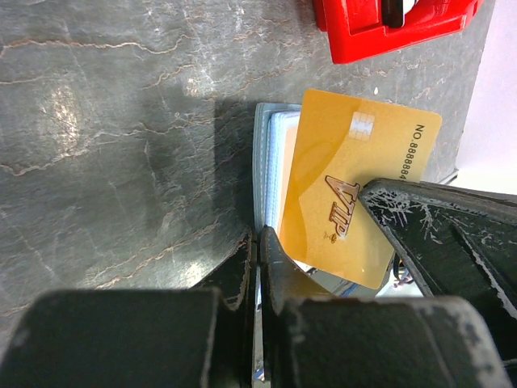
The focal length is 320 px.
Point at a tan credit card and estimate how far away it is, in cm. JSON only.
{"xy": [352, 141], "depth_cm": 13.3}
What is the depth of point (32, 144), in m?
0.10
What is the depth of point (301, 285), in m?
0.08
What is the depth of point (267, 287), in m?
0.08
